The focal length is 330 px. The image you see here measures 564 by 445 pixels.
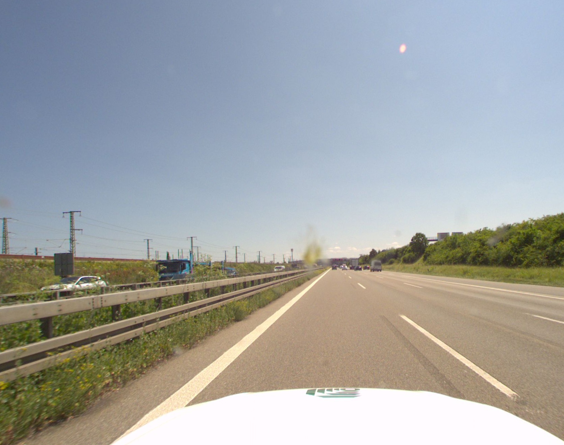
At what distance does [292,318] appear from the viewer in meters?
9.41

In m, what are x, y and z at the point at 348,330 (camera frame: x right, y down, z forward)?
(1.58, 2.50, 7.42)

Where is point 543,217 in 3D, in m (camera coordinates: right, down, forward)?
(33.17, -0.82, 37.88)

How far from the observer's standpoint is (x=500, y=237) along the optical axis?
44.3 meters

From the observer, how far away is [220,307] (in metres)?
8.51

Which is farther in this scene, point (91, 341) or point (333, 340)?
point (333, 340)

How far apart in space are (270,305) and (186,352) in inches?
277

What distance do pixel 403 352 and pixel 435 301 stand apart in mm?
8127

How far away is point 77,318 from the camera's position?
517 cm

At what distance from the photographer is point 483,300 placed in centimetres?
1235

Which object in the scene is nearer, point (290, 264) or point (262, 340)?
point (262, 340)

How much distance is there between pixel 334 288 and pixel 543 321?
14.1 m

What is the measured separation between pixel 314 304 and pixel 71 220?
65281mm

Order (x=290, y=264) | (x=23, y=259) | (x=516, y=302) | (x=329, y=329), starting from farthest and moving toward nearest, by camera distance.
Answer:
(x=23, y=259), (x=290, y=264), (x=516, y=302), (x=329, y=329)

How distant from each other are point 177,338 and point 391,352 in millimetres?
3838

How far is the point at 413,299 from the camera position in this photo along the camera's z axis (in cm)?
1333

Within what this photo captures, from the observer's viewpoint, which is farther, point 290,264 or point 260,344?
point 290,264

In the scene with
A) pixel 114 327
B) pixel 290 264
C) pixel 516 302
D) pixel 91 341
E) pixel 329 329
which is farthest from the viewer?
pixel 290 264

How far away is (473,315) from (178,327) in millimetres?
7874

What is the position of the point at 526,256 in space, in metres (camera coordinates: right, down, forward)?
(27.49, 3.62, 33.41)

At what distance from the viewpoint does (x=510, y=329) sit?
6.58 m

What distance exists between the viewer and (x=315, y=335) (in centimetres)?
695

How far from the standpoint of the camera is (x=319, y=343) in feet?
20.2
